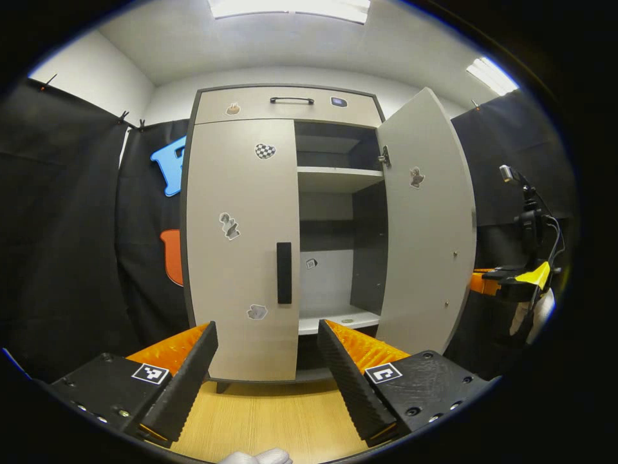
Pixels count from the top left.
Q1. At what distance from the camera does the spot at pixel [345, 223] appear? A rough figure will do.
A1. 777 mm.

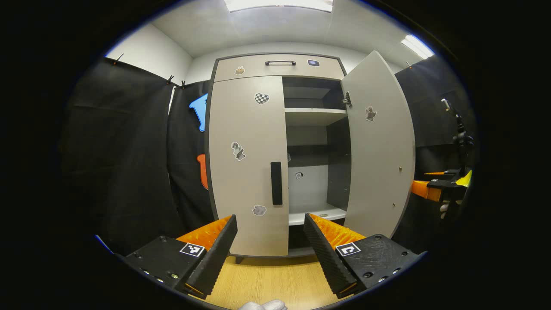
Q2. At what distance from the camera does the spot at pixel [282, 60] appear? A rough figure will do.
A2. 414 mm.

